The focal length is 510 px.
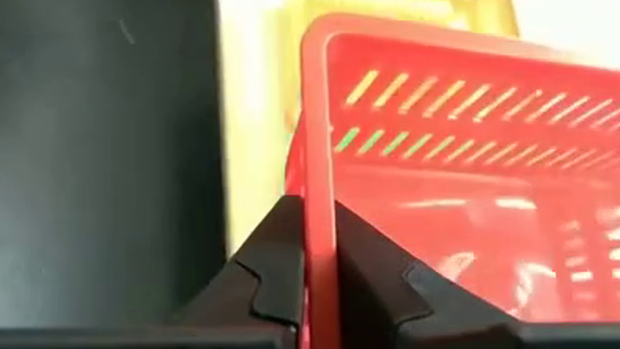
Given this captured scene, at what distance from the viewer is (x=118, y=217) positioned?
15.13 inches

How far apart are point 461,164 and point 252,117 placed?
13.8 centimetres

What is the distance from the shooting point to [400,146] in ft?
0.536

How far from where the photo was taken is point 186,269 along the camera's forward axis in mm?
392

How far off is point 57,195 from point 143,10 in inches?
7.19

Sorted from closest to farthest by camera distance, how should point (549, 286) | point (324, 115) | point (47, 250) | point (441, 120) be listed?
point (324, 115), point (441, 120), point (549, 286), point (47, 250)

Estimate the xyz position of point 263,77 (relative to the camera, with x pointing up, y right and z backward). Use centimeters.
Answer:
(5.6, -2.7, -29.4)

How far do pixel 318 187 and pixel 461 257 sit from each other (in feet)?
0.329

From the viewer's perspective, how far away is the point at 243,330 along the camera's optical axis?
0.127 feet

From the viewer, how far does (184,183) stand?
411mm

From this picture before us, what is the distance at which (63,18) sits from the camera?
41.3cm

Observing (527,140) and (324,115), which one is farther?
(527,140)

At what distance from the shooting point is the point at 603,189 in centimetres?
20.5

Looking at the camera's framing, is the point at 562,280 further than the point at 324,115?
Yes

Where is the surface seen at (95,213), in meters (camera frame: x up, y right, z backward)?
(-0.029, -0.162, -0.378)

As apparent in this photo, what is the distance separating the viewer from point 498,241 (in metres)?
0.183

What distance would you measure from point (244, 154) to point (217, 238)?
14.8 cm

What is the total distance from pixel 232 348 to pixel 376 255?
1.79 inches

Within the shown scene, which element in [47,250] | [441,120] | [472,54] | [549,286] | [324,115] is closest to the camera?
[324,115]

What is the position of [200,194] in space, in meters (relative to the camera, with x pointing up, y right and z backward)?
(-0.016, -0.089, -0.413)

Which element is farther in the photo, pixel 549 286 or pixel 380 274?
pixel 549 286

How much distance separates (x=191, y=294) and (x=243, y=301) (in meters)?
0.341

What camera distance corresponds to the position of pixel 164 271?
1.264 feet
